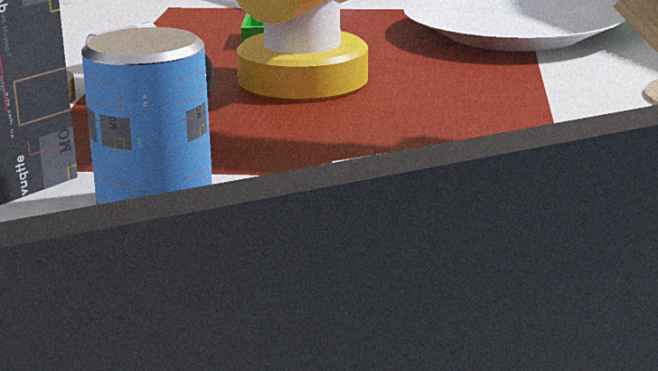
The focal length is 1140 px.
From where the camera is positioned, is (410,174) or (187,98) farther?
(187,98)

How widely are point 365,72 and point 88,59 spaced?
1.096 feet

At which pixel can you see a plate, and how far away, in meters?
(514, 15), 1.178 meters

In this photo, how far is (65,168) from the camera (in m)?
0.778

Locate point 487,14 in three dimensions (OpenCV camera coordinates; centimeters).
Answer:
(16.5, -17.8, 118.4)

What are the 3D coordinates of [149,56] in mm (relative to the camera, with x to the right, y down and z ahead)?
(-105, -75, 668)

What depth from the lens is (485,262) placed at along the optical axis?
43.0cm

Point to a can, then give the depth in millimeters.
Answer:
[146,112], 676 millimeters

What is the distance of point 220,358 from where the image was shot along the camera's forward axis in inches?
15.53

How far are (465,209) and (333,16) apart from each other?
54.8cm

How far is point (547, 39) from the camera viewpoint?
1027mm

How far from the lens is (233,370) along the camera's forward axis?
0.398 m

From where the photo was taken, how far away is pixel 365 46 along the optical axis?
38.09 inches

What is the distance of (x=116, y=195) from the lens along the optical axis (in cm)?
70.1

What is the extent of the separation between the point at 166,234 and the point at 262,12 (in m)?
0.578

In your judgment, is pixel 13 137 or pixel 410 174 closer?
pixel 410 174

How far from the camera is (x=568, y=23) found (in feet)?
3.752

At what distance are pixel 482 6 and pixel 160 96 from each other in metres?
0.595
